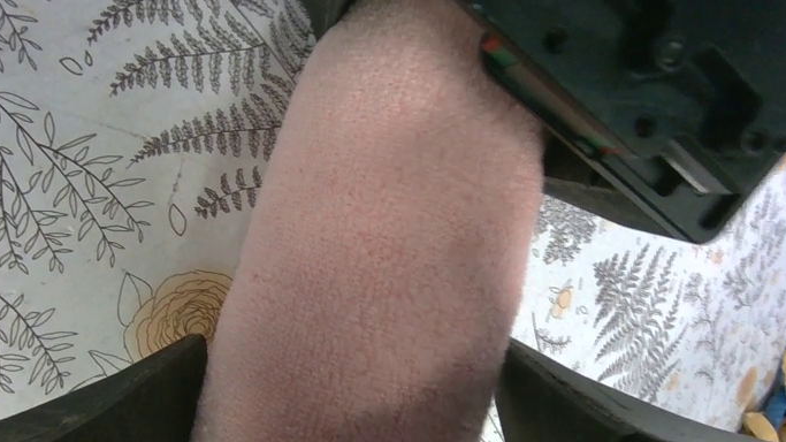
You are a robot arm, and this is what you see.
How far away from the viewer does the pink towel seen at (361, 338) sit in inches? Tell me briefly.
Around 4 inches.
